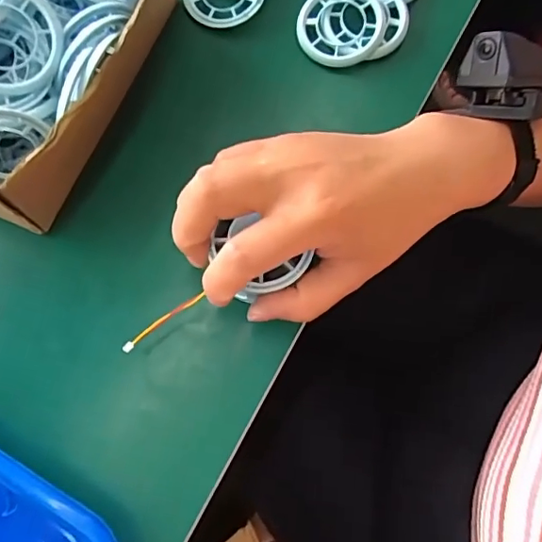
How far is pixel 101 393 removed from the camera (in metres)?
0.306

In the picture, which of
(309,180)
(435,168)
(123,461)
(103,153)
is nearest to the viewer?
(309,180)

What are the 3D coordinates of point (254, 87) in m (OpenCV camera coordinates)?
(-0.012, -0.126, 0.350)

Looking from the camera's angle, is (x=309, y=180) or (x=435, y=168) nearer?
(x=309, y=180)

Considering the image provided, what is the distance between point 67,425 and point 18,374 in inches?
1.60

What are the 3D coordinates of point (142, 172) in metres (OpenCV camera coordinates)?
(-0.087, -0.067, 0.349)

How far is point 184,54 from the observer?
0.344 metres

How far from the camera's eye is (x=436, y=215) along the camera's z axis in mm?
282

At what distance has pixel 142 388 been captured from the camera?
313mm

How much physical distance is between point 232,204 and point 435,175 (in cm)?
11.1

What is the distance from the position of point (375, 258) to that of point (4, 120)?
203 millimetres

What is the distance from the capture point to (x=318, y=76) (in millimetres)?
348

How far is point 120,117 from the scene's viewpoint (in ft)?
1.128

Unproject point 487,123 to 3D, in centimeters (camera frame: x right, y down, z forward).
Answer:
(12.1, -8.3, 29.5)

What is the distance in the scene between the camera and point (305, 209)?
23.7 cm

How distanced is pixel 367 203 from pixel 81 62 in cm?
16.5

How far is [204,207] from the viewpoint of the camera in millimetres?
236

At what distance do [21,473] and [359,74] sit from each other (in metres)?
0.308

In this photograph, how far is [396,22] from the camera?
0.342 meters

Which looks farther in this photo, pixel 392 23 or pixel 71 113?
pixel 392 23

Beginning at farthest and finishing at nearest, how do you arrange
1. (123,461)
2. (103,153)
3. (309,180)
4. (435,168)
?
(103,153) → (123,461) → (435,168) → (309,180)

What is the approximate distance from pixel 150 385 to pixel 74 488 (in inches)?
2.59

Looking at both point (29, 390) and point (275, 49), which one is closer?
point (29, 390)
